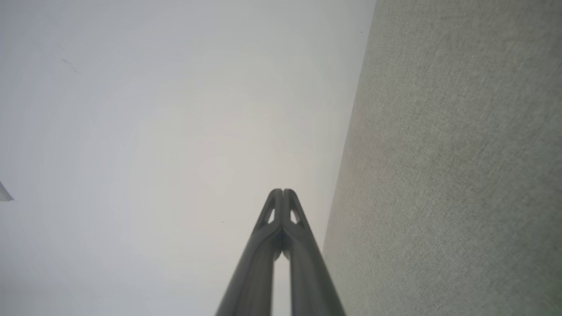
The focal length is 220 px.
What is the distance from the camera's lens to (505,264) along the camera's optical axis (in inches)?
4.38

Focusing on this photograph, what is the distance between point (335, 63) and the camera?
1.640 ft

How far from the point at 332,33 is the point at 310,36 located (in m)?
0.05

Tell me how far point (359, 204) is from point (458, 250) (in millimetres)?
157

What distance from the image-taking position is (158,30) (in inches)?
17.06

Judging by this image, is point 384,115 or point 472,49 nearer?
point 472,49

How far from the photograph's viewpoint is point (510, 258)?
10.9cm

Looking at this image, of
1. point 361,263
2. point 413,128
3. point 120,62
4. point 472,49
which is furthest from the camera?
point 120,62

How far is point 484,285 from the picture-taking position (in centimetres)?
12.3

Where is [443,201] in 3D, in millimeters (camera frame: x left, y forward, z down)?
(-119, 155, 32)

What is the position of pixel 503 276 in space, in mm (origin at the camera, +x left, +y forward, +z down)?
(-124, 112, 66)

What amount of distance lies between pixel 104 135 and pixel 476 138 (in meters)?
0.67

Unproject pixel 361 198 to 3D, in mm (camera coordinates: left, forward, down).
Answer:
(-109, 292, 56)

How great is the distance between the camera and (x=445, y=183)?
0.501ft

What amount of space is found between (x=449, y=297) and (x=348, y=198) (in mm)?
199

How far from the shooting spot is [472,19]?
0.13m

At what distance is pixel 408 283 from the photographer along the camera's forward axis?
19.1 cm

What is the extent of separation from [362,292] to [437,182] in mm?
205

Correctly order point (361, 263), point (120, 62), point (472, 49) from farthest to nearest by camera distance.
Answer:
point (120, 62), point (361, 263), point (472, 49)

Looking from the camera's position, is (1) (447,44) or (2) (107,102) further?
(2) (107,102)

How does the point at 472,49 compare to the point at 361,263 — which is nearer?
the point at 472,49

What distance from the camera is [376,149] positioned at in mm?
255

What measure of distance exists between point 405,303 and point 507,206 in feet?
0.46
